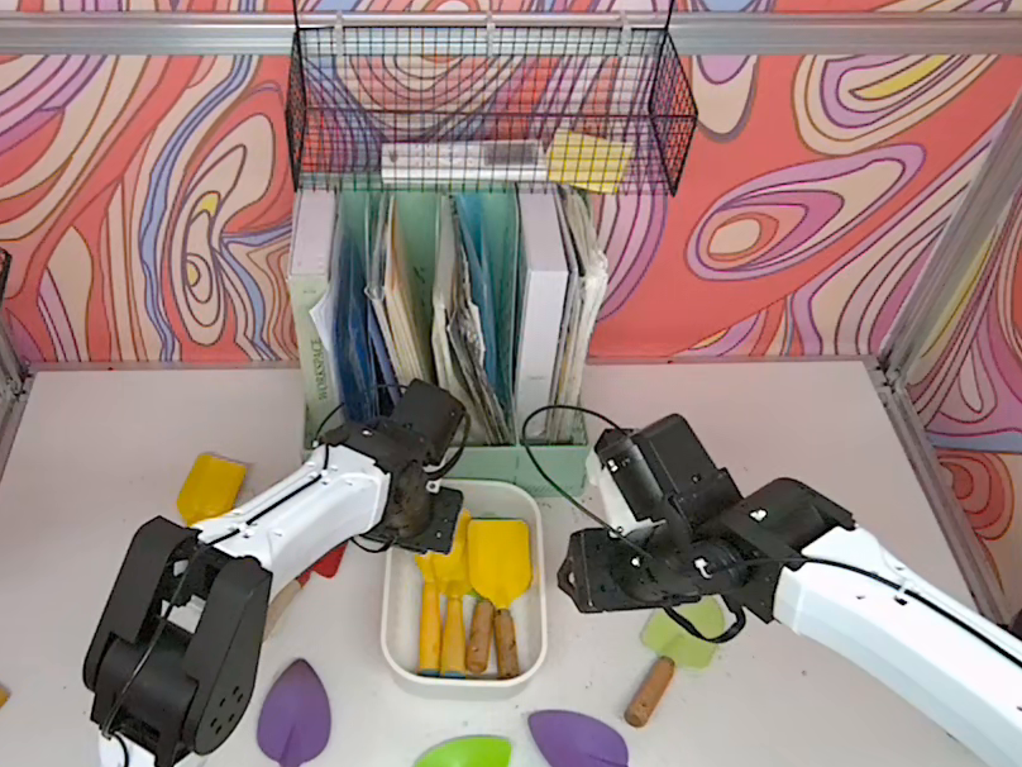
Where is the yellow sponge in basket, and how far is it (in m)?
(579, 158), 0.927 m
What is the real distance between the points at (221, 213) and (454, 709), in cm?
62.7
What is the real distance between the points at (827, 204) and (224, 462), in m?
0.78
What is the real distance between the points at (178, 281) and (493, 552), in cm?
52.8
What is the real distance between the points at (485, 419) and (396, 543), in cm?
22.4
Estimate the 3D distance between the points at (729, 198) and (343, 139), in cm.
45.4
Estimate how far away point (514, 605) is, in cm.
99.4
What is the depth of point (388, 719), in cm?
92.8
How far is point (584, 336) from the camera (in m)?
1.00
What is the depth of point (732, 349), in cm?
126.1
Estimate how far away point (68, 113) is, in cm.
100.1
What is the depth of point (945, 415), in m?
1.18
